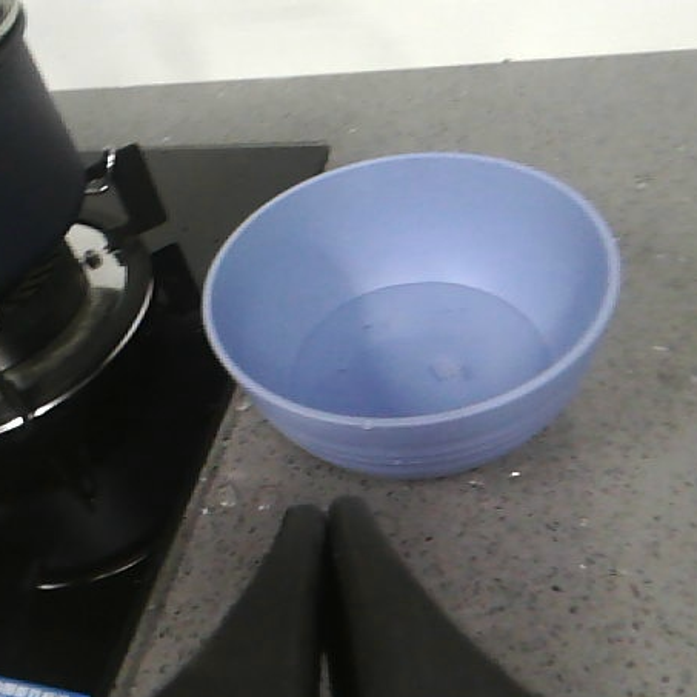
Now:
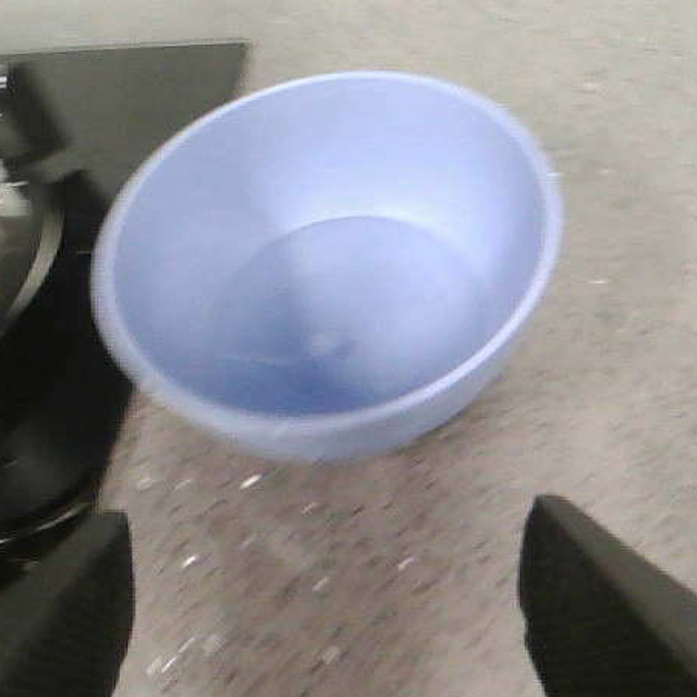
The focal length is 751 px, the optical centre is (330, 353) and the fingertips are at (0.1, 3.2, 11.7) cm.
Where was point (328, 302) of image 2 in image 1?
[401, 346]
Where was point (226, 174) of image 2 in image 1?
[313, 234]
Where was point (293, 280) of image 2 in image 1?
[368, 329]
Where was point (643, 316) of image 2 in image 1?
out of view
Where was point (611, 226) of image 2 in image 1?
[667, 302]
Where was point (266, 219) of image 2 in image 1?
[345, 280]
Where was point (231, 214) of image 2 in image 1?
[314, 271]
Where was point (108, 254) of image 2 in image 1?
[209, 286]
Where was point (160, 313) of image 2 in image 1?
[249, 347]
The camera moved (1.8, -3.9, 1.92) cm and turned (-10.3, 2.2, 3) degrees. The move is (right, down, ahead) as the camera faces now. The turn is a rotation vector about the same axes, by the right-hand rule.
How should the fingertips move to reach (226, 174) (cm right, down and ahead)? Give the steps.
In image 1: (313, 234)
Lens distortion: small
Without the rotation = (313, 234) rotated by (10.3, -2.2, -3) degrees = (272, 92)
Parallax in y = 92 − 174 = -82 px
Pixels from centre = 92 − 353 = -261 px
Depth = (focal length × move down − pixels from centre × move ahead) / parallax = (751 × (-3.9) − (-261) × 1.92) / (-82) = (-2928.9 − (-501.12)) / (-82) = -2427.78 / (-82) = 29.6 cm
Right of the camera = (x − centre x) × depth / focal length = (226 − 330) × 29.6 / 751 = -4.1 cm
Down from the camera = (y − centre y) × depth / focal length = (174 − 353) × 29.6 / 751 = -7.1 cm
From the fingertips = (right, down, depth) − fingertips = (-4.1, -7.1, 29.6) − (0.1, 3.2, 11.7) = (-4.2, -10.3, 17.9) cm
Would the fingertips close on that exact spot? no
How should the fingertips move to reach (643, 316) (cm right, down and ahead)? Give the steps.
In image 1: out of view, so can't triangulate
Depth by eye ≈ 28.8 cm
Right of the camera = (x − centre x) × depth / focal length = (643 − 330) × 28.8 / 751 = 12.0 cm
Down from the camera = (y − centre y) × depth / focal length = (316 − 353) × 28.8 / 751 = -1.4 cm
From the fingertips = (right, down, depth) − fingertips = (12.0, -1.4, 28.8) − (0.1, 3.2, 11.7) = (11.9, -4.6, 17.1) cm
Would the fingertips close on that exact spot? no
